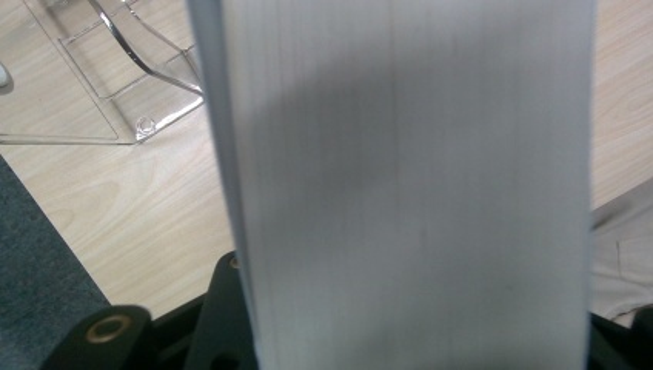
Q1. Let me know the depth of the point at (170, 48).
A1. 28.6 cm

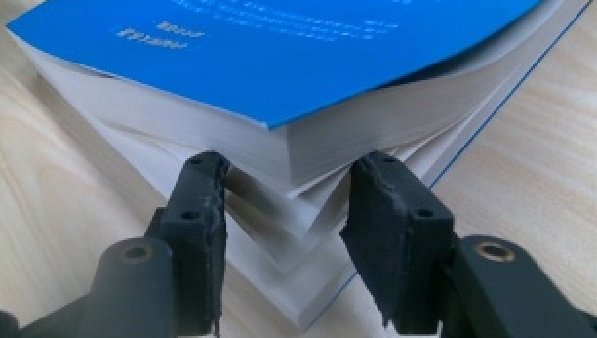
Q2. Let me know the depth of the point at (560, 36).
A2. 18.7 cm

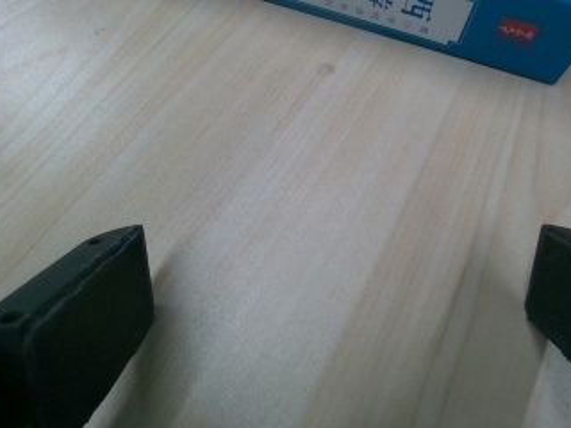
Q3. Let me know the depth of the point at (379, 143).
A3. 11.9 cm

